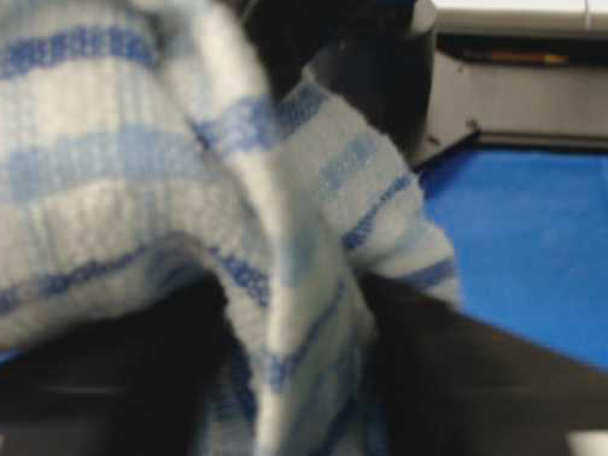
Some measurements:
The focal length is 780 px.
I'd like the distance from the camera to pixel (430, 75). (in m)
0.67 m, roughly.

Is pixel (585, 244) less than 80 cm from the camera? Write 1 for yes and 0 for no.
1

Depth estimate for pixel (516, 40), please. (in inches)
I'd estimate 33 in.

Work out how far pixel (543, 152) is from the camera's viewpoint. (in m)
Somewhere near 0.68 m.

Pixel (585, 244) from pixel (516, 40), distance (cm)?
They're about 34 cm apart.

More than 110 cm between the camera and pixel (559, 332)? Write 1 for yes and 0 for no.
0

